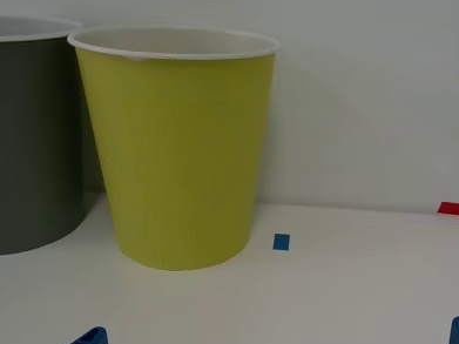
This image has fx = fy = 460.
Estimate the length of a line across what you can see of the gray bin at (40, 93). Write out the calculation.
Physical size ≈ 27.0 cm
Opposite edges: (42, 19), (42, 244)
Size in pixels = 244 - 19 = 225 px
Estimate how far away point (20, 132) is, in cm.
45.1
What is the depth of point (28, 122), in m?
0.45
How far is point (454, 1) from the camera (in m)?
0.54
